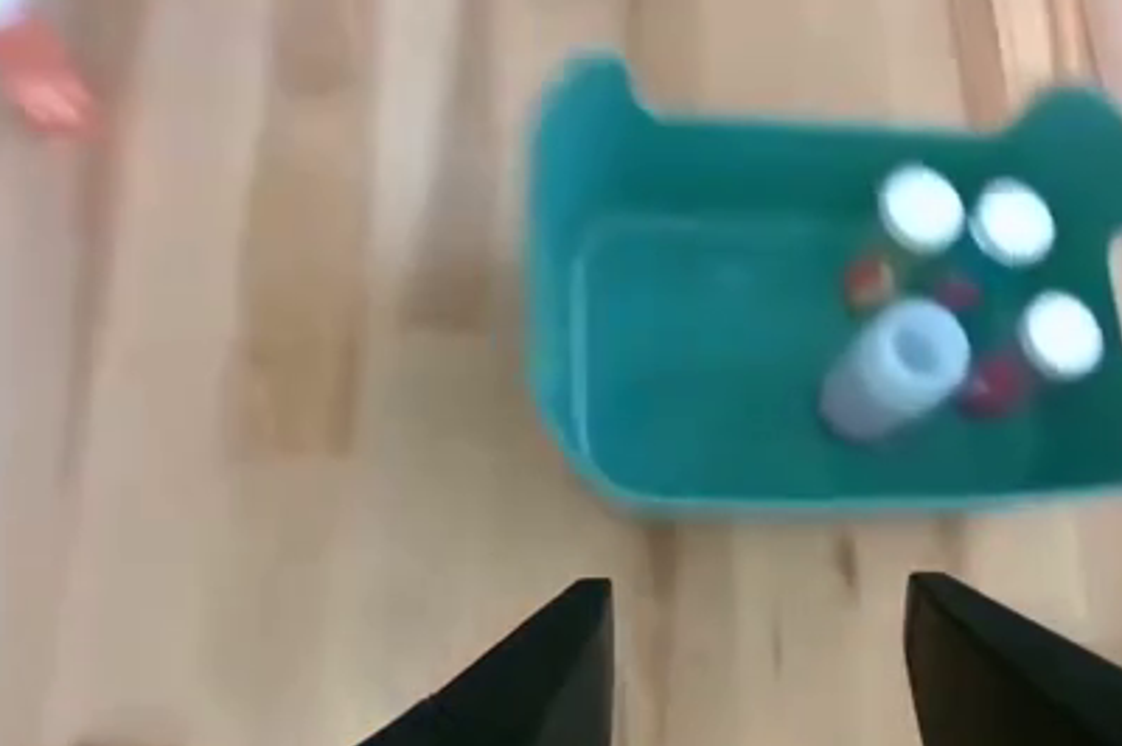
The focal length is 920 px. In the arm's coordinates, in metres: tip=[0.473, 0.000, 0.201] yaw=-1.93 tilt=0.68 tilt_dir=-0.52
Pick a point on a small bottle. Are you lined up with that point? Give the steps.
Small bottle: pixel (896, 377)
Going straight down, the gripper lands at: (650, 708)
Gap right in the picture ≈ 0.069 m
Gap up in the picture ≈ 0.095 m
Picture right, in the arm's axes = (cos(yaw), sin(yaw)) = (cos(-1.93), sin(-1.93)) = (-0.352, -0.936)
Picture up, in the arm's axes = (-sin(yaw), cos(yaw)) = (0.936, -0.352)
Move = gap right × picture right + gap up × picture up = 0.069 × (-0.352, -0.936) + 0.095 × (0.936, -0.352) = (0.065, -0.098) m
Goal = tip + move = (0.473, 0.000) + (0.065, -0.098) = (0.538, -0.098) m
Distance to move = √(0.065² + (-0.098)²) = 0.118 m
Lined up (within 0.02 m)? 0.118 ≥ 0.02, so no
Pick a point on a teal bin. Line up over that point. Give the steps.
Teal bin: pixel (702, 217)
Going straight down, the gripper lands at: (650, 708)
Gap right in the picture ≈ 0.016 m
Gap up in the picture ≈ 0.179 m
Picture right, in the arm's axes = (cos(yaw), sin(yaw)) = (cos(-1.93), sin(-1.93)) = (-0.352, -0.936)
Picture up, in the arm's axes = (-sin(yaw), cos(yaw)) = (0.936, -0.352)
Move = gap right × picture right + gap up × picture up = 0.016 × (-0.352, -0.936) + 0.179 × (0.936, -0.352) = (0.162, -0.078) m
Goal = tip + move = (0.473, 0.000) + (0.162, -0.078) = (0.635, -0.078) m
Distance to move = √(0.162² + (-0.078)²) = 0.180 m
Already lined up (within 0.02 m)? 0.180 ≥ 0.02, so no
